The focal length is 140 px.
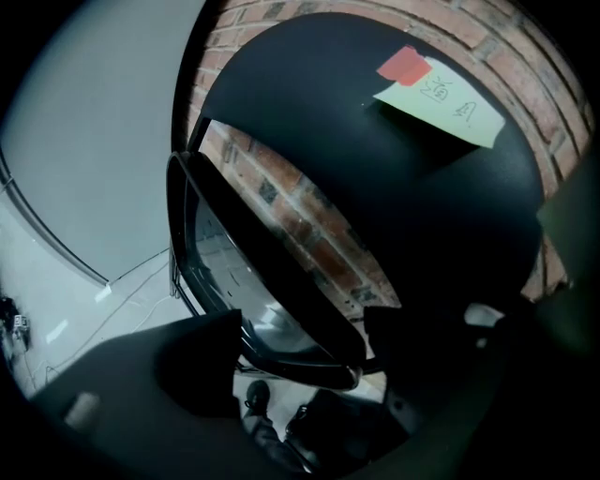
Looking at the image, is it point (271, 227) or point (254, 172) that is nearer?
point (254, 172)

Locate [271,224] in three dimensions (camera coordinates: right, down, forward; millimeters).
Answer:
(-61, -30, 273)

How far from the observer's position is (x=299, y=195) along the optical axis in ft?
0.679

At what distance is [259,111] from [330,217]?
0.512 ft

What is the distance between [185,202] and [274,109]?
26.0 cm

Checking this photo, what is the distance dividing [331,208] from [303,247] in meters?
0.092

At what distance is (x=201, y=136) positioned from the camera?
0.169m

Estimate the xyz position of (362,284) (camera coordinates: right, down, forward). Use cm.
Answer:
(9.6, 7.2, 21.1)

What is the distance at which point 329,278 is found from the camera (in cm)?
24.8

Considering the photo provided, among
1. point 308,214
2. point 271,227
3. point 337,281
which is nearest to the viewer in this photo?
point 308,214

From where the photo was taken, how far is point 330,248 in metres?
0.218

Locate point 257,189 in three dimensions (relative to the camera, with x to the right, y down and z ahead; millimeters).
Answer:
(-86, -95, 253)

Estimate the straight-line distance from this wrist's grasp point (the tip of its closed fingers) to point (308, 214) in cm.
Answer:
13.8

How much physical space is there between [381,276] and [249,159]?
29.3 cm

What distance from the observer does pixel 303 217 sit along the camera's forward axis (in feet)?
0.728

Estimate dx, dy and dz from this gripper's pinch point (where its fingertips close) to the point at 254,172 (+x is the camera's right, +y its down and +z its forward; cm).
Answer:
(-9.7, -17.7, 12.9)

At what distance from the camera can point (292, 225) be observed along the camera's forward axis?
0.243 metres

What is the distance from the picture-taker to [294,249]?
0.267 metres

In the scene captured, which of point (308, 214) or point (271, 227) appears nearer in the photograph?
point (308, 214)

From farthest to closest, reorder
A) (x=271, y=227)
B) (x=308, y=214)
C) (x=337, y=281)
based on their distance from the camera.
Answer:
(x=271, y=227) → (x=337, y=281) → (x=308, y=214)

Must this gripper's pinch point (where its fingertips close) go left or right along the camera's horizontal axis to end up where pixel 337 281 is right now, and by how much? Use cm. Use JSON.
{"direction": "right", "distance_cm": 5.4}

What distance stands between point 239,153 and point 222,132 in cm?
8.0

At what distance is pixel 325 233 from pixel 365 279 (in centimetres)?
9.5

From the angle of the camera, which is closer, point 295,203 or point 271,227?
point 295,203

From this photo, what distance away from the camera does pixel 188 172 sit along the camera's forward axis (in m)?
0.101

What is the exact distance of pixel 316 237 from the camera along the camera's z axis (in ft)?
0.736
